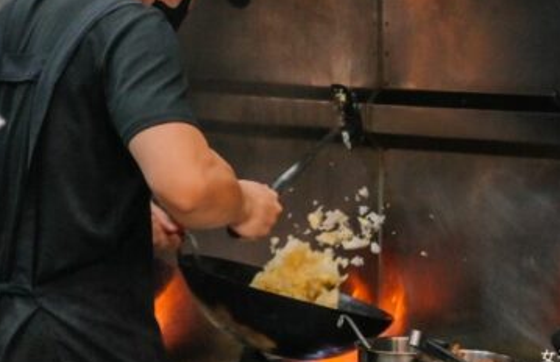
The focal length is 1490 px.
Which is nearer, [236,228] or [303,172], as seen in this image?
[236,228]

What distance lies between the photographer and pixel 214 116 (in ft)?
11.0

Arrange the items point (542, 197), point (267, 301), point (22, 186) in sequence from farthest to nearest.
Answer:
point (542, 197) > point (267, 301) > point (22, 186)

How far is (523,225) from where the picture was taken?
3.59 m

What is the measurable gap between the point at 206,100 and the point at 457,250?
78cm

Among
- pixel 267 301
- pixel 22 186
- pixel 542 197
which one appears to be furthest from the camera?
pixel 542 197

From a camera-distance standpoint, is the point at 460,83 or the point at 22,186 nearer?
the point at 22,186

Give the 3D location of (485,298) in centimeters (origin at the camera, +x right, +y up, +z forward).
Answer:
(50, -28, 366)

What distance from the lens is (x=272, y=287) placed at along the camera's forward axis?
3251 millimetres

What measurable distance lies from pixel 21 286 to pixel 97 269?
14 cm

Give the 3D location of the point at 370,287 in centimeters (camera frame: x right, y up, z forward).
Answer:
(23, -27, 380)

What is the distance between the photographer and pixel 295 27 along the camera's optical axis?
3561 millimetres

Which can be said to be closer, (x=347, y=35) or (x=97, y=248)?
(x=97, y=248)

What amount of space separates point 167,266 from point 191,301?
0.41 feet

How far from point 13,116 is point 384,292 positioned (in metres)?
1.49

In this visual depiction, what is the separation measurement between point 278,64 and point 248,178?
0.97ft

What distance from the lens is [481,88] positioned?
3.65 metres

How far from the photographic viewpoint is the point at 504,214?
361cm

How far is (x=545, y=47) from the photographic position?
357 cm

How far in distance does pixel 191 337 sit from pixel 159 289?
14cm

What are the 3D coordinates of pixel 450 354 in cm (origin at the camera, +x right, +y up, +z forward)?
(33, -34, 293)

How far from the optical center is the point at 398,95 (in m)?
3.76

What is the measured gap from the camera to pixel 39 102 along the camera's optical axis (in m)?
2.52
